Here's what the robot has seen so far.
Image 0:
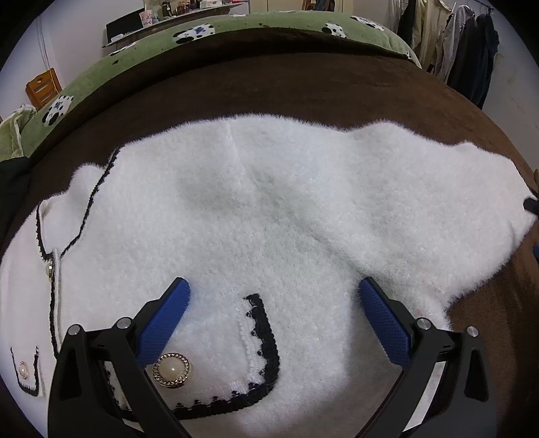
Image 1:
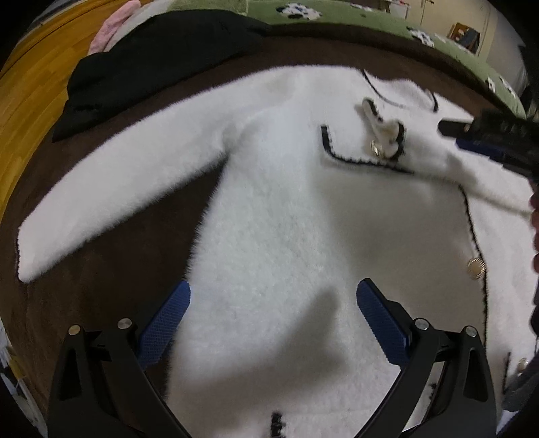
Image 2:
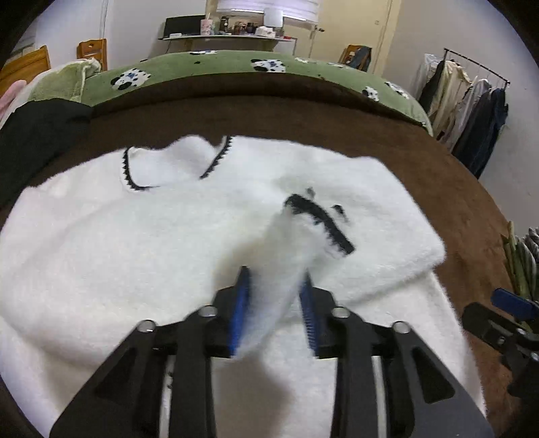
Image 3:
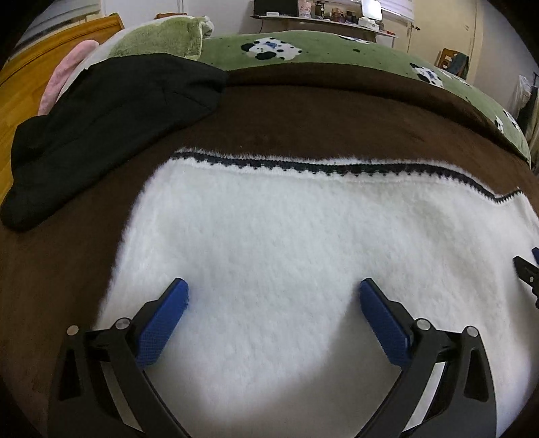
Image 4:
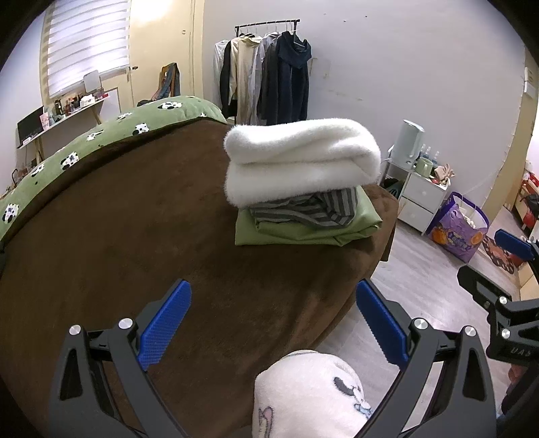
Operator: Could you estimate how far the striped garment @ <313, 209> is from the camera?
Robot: 36.7 cm
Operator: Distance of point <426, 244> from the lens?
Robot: 98.7 cm
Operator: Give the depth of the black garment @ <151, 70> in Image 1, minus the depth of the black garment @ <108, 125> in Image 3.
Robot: 7.2 cm
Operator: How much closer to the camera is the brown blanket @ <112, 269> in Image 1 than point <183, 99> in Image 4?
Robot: 78.5 cm
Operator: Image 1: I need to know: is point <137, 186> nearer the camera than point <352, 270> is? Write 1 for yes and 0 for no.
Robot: 0
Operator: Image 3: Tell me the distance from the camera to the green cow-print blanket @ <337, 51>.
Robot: 32.0 cm
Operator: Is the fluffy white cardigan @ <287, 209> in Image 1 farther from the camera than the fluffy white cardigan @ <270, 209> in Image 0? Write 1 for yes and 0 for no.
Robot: 1
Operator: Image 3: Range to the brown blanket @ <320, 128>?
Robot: 25.2 cm
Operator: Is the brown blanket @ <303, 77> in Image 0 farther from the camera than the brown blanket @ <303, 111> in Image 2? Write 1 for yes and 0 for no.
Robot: 0
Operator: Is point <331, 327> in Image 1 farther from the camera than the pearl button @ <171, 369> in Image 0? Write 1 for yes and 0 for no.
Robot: 1
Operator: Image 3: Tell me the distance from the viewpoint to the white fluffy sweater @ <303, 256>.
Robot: 11.2 cm
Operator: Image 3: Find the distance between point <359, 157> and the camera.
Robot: 21.2 cm
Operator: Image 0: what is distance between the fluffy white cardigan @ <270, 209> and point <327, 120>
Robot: 14.2 cm
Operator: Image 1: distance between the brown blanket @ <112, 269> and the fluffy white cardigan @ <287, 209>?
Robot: 15.9 cm
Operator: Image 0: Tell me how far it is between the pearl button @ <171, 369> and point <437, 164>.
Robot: 24.1 cm
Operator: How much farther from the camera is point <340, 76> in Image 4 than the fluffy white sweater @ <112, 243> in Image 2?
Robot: 99.8 cm
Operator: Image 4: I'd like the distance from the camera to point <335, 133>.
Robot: 27.1 cm
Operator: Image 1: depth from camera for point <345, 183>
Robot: 15.8 cm
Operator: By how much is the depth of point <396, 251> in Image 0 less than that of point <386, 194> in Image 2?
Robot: 10.6 cm
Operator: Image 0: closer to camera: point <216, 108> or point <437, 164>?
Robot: point <437, 164>
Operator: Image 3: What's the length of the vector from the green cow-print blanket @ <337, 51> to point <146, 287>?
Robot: 51.8 cm
